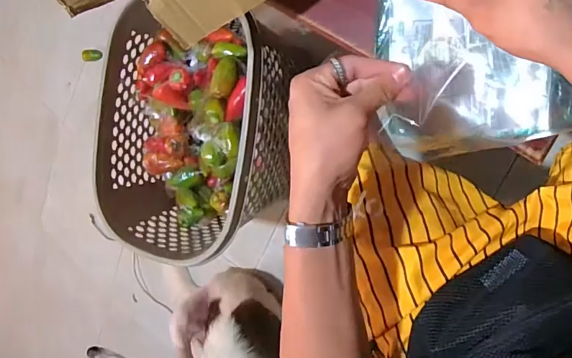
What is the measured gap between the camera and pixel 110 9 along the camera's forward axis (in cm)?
113.5

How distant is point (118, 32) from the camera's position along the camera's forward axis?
0.707 m

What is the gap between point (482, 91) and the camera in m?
0.489

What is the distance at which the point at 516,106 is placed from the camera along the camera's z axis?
467 millimetres

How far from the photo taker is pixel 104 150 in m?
0.757

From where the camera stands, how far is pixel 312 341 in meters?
0.377

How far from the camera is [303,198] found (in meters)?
0.356

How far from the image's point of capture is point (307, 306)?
0.378 m

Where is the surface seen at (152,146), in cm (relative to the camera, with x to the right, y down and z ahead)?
(-26.1, -5.7, 83.5)

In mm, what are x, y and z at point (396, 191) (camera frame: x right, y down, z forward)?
(124, 14, 492)

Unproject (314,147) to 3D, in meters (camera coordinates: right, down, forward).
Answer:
(0.022, -0.025, 0.345)

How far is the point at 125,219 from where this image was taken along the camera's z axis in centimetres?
77.7
